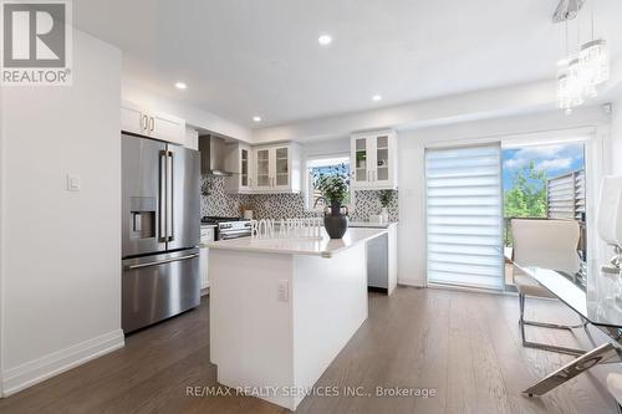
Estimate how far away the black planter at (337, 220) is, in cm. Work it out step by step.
Edge pixels: (335, 201), (335, 239)
True span ≈ 29.9 cm
Span in the image = 239 − 201 = 38 px
Focal length ≈ 280 px
Distance from the camera = focal length × true span ÷ span in the image = 280 × 29.9 ÷ 38 = 220.3 cm
